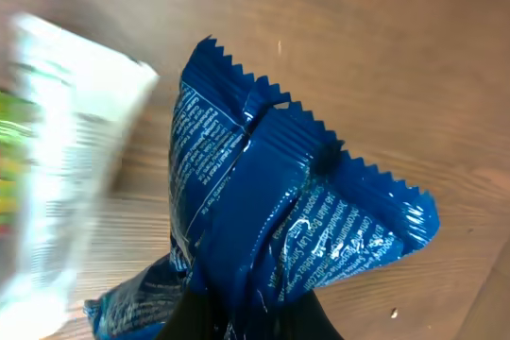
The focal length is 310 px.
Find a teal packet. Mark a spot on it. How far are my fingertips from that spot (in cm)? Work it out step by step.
Where the fingertips would meet: at (241, 279), depth ~ 9.5 cm
Teal packet: at (294, 217), depth ~ 7.1 cm
Forward = object depth - fingertip depth = 7.1 - 9.5 = -2.4 cm
Right of the fingertips ~ 1.3 cm
Down from the fingertips ~ -2.3 cm
Distance = sqrt(forward**2 + right**2 + down**2) = sqrt((-2.4)**2 + 1.3**2 + (-2.3)**2) = 3.6 cm
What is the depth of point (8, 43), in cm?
16.9
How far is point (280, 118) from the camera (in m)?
0.07
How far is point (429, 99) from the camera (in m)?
0.34
